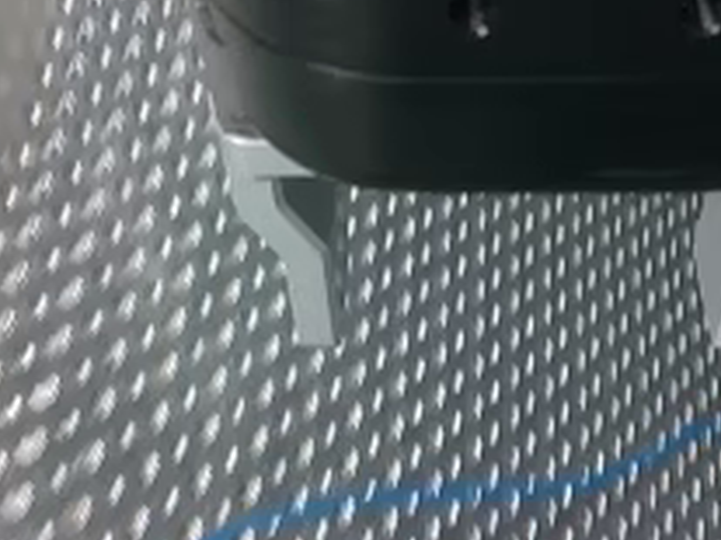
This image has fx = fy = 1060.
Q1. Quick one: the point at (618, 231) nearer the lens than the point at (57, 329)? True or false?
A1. False

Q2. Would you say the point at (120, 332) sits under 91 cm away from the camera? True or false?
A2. True

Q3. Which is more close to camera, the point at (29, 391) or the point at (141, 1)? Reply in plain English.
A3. The point at (29, 391) is nearer the lens.

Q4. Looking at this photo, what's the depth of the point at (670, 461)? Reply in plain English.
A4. Roughly 51 cm.

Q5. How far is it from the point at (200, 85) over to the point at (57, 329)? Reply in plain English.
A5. Best guess: 14 cm.

